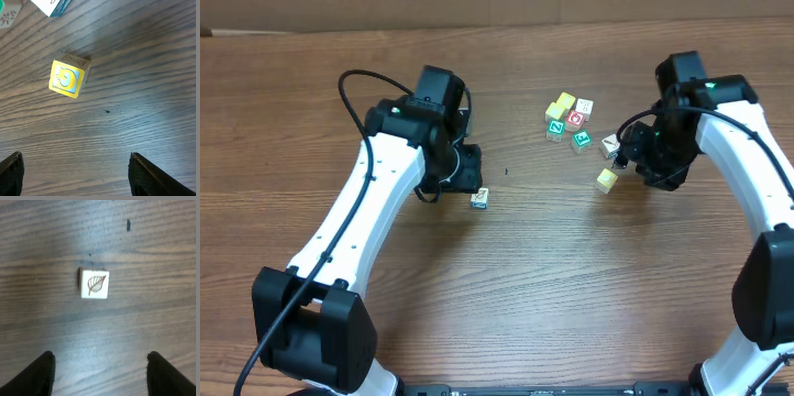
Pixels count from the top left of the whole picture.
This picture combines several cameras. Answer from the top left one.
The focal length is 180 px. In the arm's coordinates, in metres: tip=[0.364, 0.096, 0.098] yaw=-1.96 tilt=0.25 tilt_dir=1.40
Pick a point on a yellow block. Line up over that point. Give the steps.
Yellow block: pixel (67, 79)
Spot straight below the gripper: (100, 85)
Offset right in the image ~ -0.026 m
Offset up in the image ~ 0.016 m
Image right, in the arm's axes = (cos(yaw), sin(yaw)) = (cos(-1.96), sin(-1.96)) = (-0.379, -0.925)
Image up, in the arm's axes = (-sin(yaw), cos(yaw)) = (0.925, -0.379)
Move = offset right * image right + offset up * image up = -0.026 * (-0.379, -0.925) + 0.016 * (0.925, -0.379) = (0.025, 0.018) m
New position = tip + move = (0.364, 0.096) + (0.025, 0.018) = (0.389, 0.114) m
Distance to move = sqrt(0.025**2 + 0.018**2) = 0.031 m
Lined up before moving (within 0.02 m)? 0.031 >= 0.02, so no
